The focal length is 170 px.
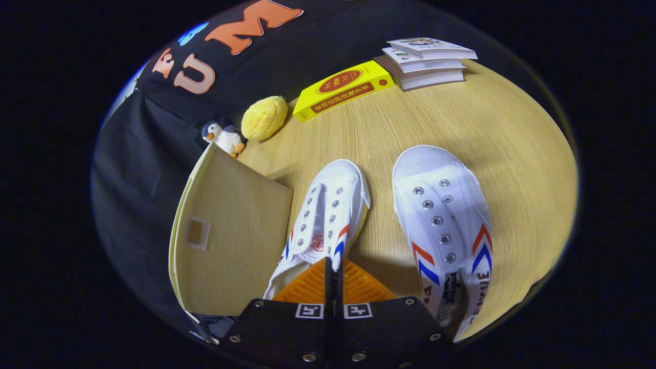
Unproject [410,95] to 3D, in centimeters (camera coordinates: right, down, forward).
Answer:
(15.6, -22.3, 26.0)

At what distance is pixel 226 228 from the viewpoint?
17.6cm

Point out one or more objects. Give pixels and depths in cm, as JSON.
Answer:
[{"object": "yellow plush", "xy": [264, 118], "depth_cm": 41.4}, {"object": "storage box", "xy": [231, 236], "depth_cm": 17.9}, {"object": "yellow book", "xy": [343, 89], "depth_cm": 32.6}, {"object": "toy penguin", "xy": [224, 137], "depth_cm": 56.7}]

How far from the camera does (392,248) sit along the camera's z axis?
0.534ft

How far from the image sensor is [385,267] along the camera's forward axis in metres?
0.155

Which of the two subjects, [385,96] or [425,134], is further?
[385,96]

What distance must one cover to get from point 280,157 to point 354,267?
0.350 meters

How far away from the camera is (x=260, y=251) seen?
8.25 inches

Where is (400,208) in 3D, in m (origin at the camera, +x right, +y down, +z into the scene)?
(0.061, 0.019, 0.145)

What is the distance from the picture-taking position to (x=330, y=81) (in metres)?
0.392

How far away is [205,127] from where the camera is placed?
50.8 cm

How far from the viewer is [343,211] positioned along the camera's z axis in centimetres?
16.6

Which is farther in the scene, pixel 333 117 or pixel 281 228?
pixel 333 117

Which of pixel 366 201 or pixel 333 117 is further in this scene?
pixel 333 117

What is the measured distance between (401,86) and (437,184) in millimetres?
286

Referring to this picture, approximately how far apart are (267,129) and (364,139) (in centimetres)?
32.8

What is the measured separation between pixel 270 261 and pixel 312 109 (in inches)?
15.56

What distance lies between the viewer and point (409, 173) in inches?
5.96
